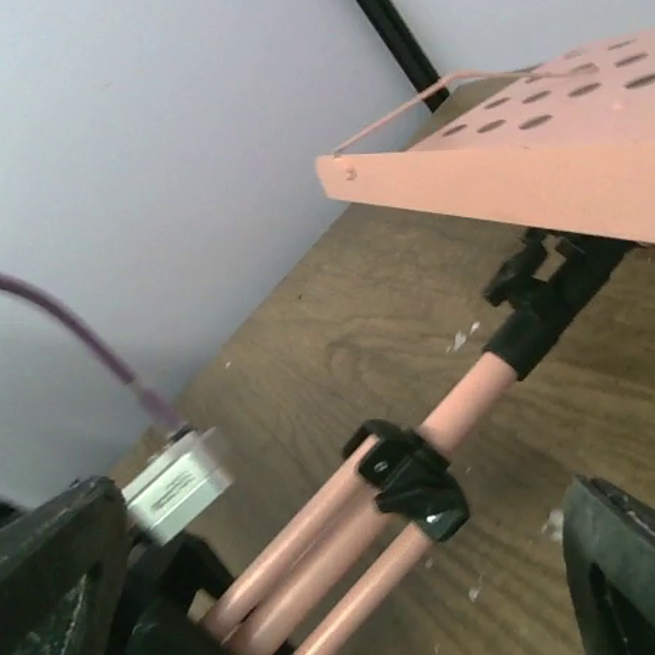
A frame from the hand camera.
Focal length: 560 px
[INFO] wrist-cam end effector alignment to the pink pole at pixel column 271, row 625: left by 1.2 inches / down by 5.7 inches
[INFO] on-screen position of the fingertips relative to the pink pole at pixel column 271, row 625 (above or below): above
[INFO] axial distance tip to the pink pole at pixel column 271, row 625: 3.2 inches
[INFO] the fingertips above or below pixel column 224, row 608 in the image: above
